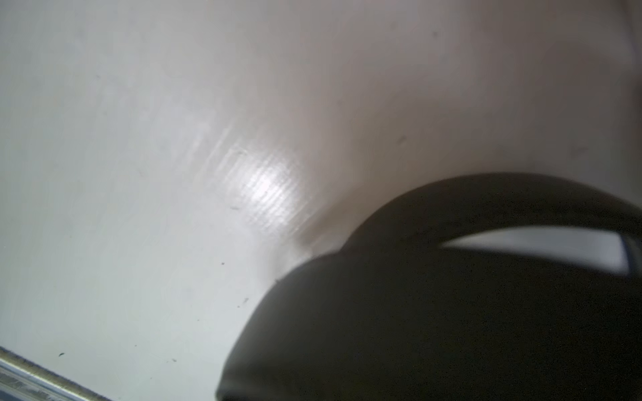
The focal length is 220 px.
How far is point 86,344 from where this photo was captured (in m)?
0.15

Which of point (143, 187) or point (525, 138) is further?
point (143, 187)

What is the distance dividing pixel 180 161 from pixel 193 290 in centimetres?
6.6

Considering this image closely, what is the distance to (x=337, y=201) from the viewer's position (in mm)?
86

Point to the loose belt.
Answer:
(452, 312)

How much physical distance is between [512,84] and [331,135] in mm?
54

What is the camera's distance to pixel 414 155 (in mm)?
76

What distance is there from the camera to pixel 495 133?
2.76 inches

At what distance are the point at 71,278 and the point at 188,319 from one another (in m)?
0.07

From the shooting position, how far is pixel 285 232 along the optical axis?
0.309 feet

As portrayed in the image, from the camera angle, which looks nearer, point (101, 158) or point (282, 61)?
point (282, 61)

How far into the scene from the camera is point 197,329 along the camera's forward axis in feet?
0.42

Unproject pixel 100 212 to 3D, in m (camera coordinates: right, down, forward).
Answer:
(-0.097, 0.005, 0.099)

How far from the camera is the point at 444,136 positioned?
72 millimetres

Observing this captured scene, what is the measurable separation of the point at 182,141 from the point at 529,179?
4.80 inches

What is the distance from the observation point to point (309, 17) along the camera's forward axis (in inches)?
2.45

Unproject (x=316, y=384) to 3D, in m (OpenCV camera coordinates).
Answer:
(-0.001, 0.048, 0.062)
